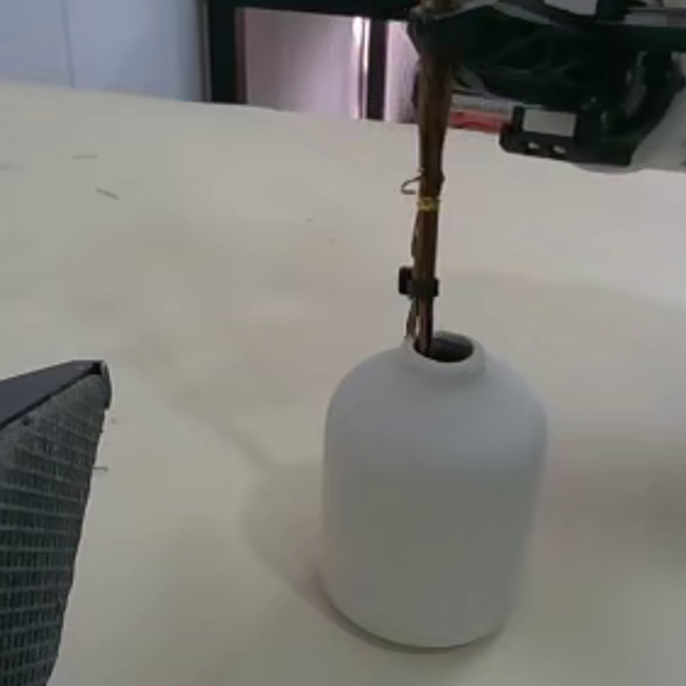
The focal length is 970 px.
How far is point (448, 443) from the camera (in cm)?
28.4
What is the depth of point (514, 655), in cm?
32.4
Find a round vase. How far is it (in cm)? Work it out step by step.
Pixel: (434, 487)
Edges: (321, 490), (537, 502)
Size in the image = sqrt((537 - 321)^2 + (502 - 490)^2) = 216 px
Physical size: about 6.8 cm
Depth = focal length * physical size / size in the image = 970 * 6.8 / 216 = 30.5 cm
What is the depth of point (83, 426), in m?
0.098
